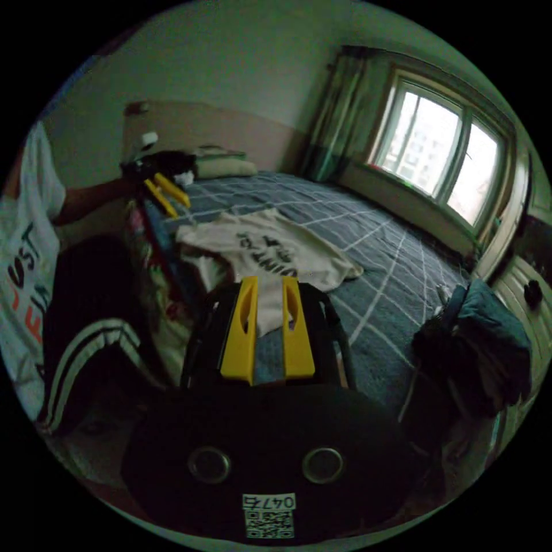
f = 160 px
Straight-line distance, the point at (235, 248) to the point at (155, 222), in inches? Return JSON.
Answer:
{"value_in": 11.9}
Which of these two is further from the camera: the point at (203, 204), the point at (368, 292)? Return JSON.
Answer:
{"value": "point at (203, 204)"}
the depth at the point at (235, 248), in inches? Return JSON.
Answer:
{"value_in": 16.5}
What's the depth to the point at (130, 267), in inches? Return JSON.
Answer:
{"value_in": 13.0}
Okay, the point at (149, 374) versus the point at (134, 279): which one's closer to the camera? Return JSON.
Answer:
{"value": "point at (149, 374)"}
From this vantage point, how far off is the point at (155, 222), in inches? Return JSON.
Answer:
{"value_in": 16.7}
